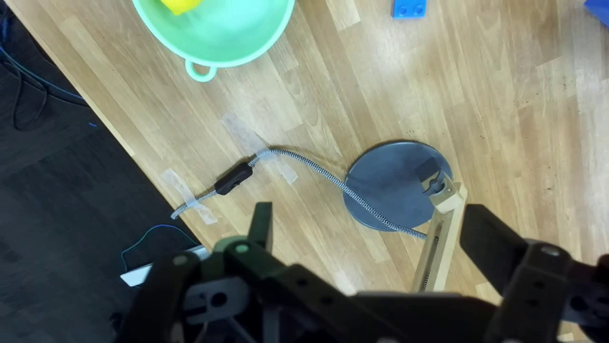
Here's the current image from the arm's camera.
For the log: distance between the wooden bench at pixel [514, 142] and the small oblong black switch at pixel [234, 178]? I get 36.7 cm.
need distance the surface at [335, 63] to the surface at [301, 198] approx 19.7 cm
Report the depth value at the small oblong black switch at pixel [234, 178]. 45.9 cm.
